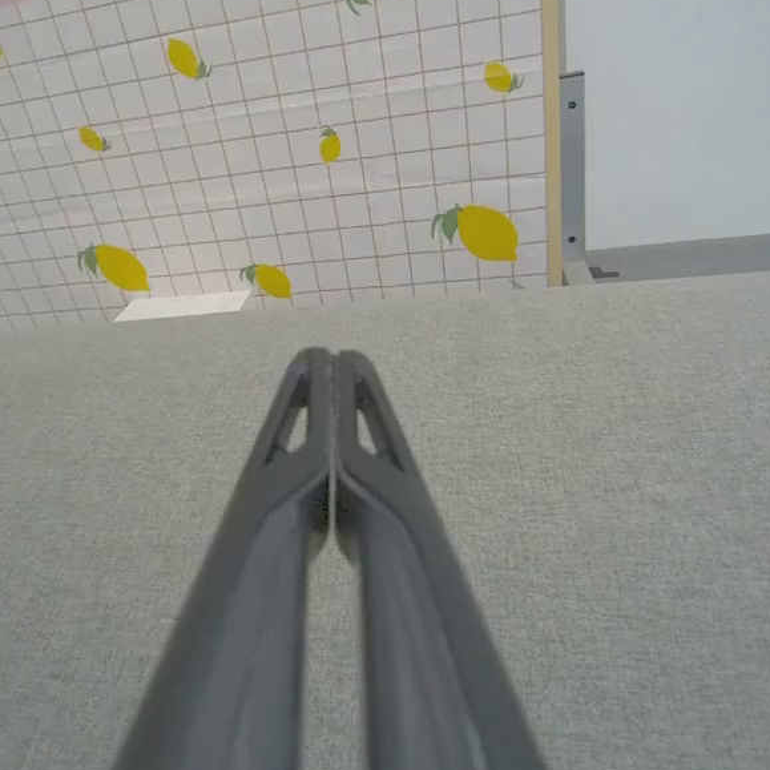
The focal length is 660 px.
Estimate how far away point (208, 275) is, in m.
1.055
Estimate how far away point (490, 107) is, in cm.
84.4
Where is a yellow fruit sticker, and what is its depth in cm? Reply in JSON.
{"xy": [488, 232], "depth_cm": 92.3}
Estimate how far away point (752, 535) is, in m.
0.232
